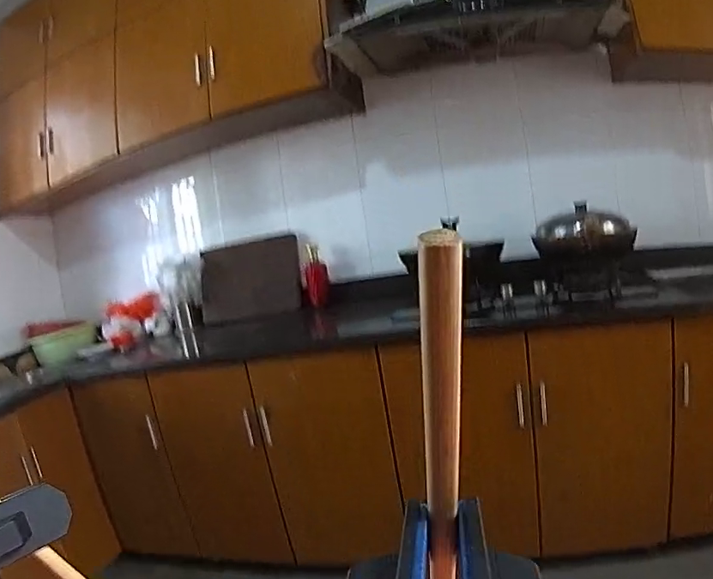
Prompt: The point at (365, 153) from the point at (61, 296), distance?
A. 1.7 m
B. 3.8 m
C. 1.1 m
D. 2.5 m
Response: A.

Prompt: The point at (486, 231) from the point at (341, 438), distance?
A. 2.7 m
B. 1.5 m
C. 0.9 m
Response: C.

Prompt: The point at (152, 90) from the point at (524, 11), distance?
A. 0.7 m
B. 0.4 m
C. 2.2 m
D. 1.2 m
Response: D.

